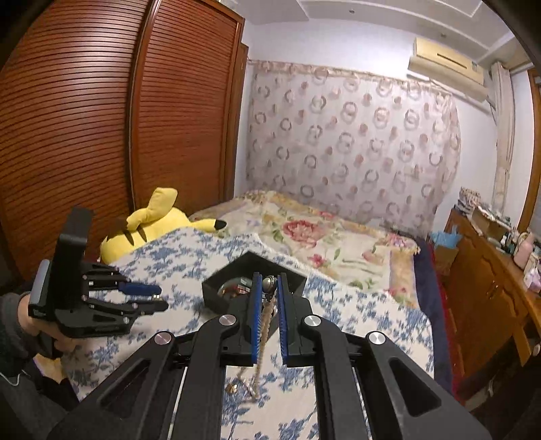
The point at x=250, y=372 is less than 600 mm from camera, true? True or false?
True.
For this image, determine the depth of the point at x=401, y=129. Give it in millimetres.
1526 mm.
How far into the scene is the point at x=298, y=349, counting from the camera in millimetres?
67 mm.
dist the point at x=186, y=156 to the point at x=401, y=129 in millimetres?
1871 mm.
the camera and the point at x=406, y=332 less than 100 mm apart? True or false?
False.
Which is nearer to us in this shot, the point at x=186, y=156 or the point at x=237, y=378?
The point at x=237, y=378.
